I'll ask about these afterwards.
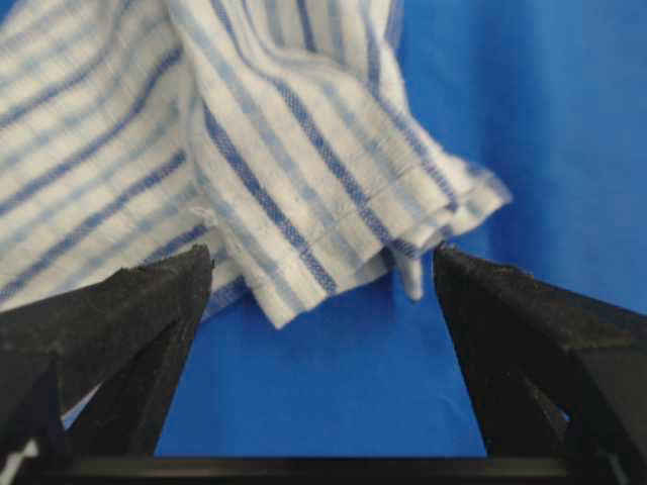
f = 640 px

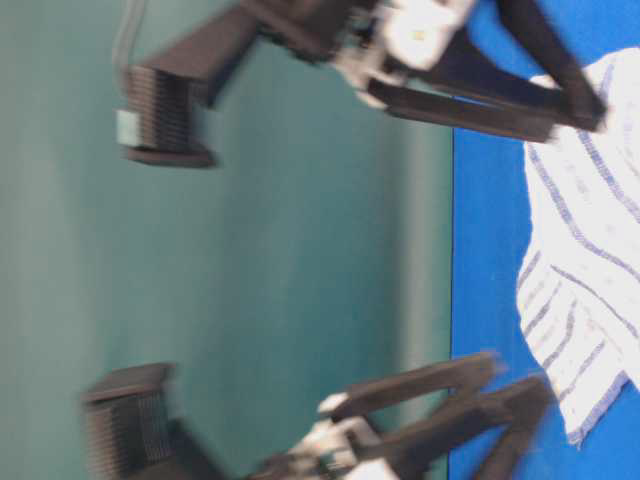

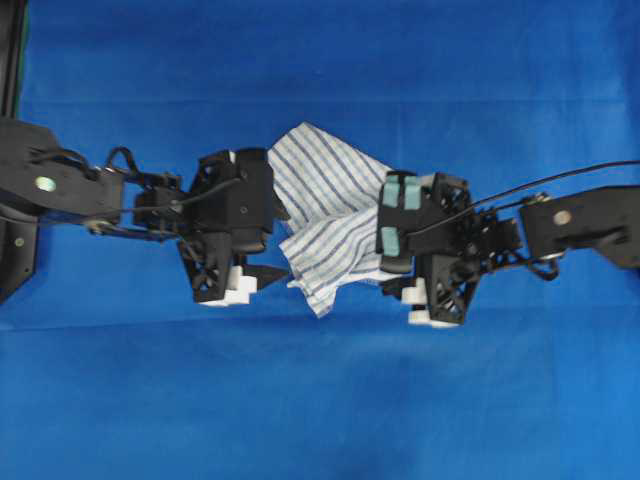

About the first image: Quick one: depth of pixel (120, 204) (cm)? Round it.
Close to 26 cm.
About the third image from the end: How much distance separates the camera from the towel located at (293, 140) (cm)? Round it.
About 23 cm from the camera.
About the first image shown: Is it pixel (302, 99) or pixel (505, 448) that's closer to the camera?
Pixel (505, 448) is closer.
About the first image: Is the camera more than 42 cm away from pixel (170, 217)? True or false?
False
